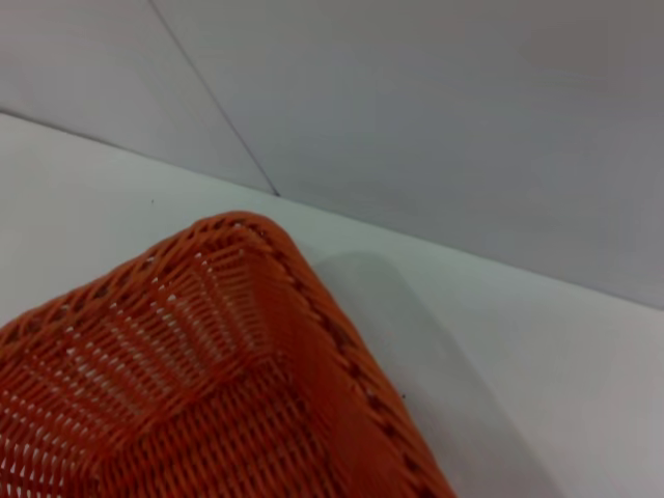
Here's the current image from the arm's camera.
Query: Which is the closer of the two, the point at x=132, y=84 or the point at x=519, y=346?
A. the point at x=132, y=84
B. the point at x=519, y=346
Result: B.
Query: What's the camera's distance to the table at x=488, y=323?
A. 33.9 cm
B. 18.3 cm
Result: A.
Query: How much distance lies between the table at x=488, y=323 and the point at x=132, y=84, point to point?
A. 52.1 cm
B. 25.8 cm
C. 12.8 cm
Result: B.
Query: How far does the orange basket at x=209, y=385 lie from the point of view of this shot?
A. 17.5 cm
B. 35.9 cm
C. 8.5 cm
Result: B.
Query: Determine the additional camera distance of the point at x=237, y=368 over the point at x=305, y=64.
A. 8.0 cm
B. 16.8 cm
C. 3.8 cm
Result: A.
